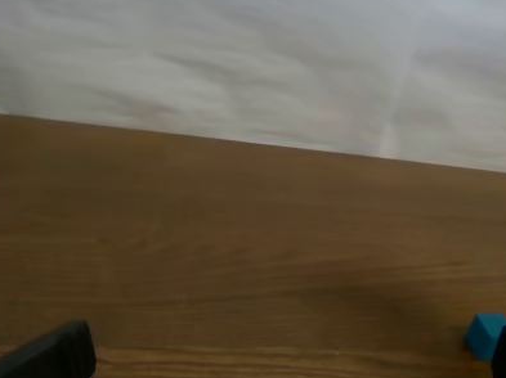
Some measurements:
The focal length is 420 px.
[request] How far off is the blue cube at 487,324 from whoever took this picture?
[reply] About 13.5 inches
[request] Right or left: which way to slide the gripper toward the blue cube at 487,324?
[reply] Right
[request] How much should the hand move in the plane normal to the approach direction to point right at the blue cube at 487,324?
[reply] Right by 6.0 inches; down by 6.9 inches
